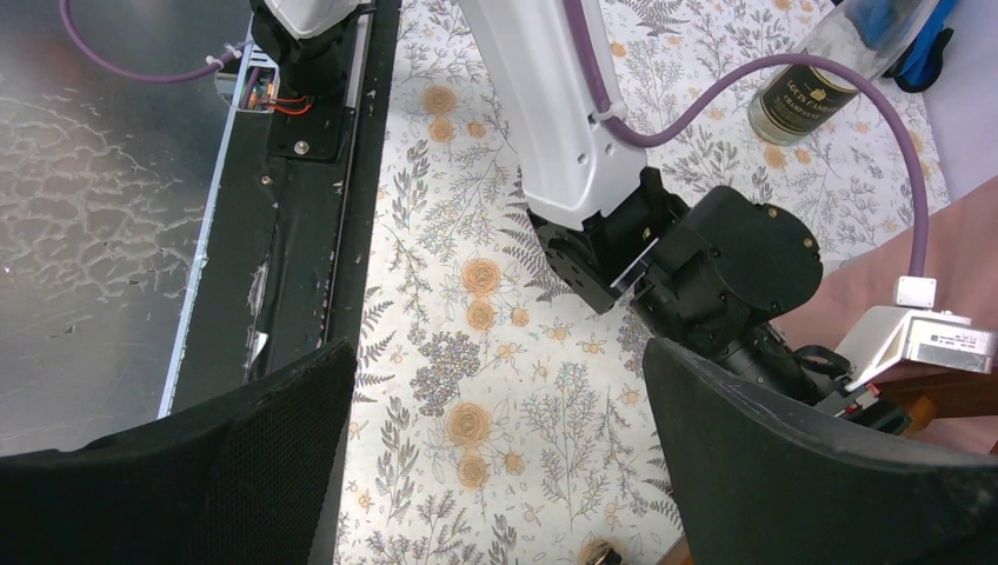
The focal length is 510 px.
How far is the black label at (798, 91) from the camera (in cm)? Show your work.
Actual span ~ 7.2 cm
Endpoints: (781, 74), (826, 119)
Span in pixels = sqrt((826 - 781)**2 + (119 - 74)**2) = 64 px
Depth = focal length * actual span / span in pixels = 510 * 7.2 / 64 = 57.4 cm
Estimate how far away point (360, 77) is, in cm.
57.8
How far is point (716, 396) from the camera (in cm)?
10.2
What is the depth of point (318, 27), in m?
0.426
